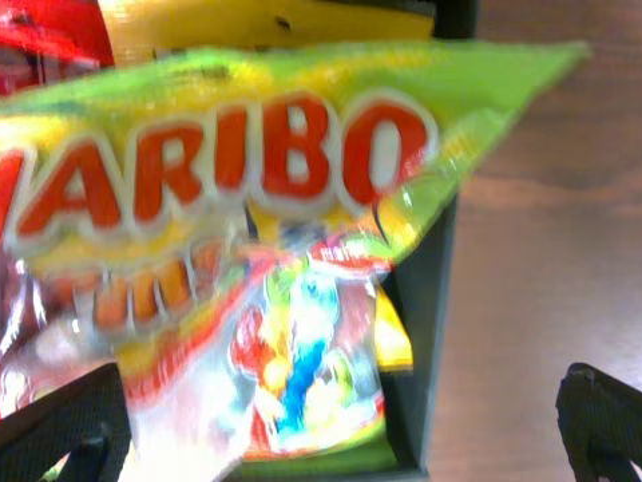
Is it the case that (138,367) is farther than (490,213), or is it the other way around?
(490,213)

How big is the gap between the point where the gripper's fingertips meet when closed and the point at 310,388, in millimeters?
55

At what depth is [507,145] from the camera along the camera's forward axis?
0.22m

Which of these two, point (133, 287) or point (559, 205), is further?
point (559, 205)

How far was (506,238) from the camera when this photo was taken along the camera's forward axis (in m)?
0.23

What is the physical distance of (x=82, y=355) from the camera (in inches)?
5.51

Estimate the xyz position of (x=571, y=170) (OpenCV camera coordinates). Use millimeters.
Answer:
(136, -38, 226)

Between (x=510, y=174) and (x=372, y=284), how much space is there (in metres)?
0.12

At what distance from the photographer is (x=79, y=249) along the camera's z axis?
141mm

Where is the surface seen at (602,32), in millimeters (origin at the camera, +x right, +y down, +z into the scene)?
(146, -108, 214)

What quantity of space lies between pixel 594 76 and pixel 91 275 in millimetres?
249

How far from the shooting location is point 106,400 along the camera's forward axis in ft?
0.29

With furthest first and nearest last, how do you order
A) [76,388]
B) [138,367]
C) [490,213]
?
[490,213], [138,367], [76,388]

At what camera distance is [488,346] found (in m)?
0.24

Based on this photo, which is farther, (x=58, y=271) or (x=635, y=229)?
(x=635, y=229)

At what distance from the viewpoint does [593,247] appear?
23.8 cm

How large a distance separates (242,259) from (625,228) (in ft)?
0.74

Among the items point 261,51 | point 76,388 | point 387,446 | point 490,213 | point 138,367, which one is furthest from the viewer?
point 490,213

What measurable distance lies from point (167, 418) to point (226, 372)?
22mm

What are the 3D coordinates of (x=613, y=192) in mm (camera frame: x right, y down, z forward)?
(164, -27, 233)

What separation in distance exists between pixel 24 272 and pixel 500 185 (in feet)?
0.68

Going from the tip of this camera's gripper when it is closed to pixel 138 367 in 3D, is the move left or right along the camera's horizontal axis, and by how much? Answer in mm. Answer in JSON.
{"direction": "left", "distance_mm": 61}

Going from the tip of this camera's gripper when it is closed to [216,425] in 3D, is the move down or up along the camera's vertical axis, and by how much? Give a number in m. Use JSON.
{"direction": "down", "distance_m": 0.024}

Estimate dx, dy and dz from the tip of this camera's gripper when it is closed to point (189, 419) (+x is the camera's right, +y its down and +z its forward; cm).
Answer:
(-4.6, 2.2, 4.4)

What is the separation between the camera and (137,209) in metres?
0.14

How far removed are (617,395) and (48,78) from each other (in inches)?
7.49

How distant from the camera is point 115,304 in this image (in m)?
0.14
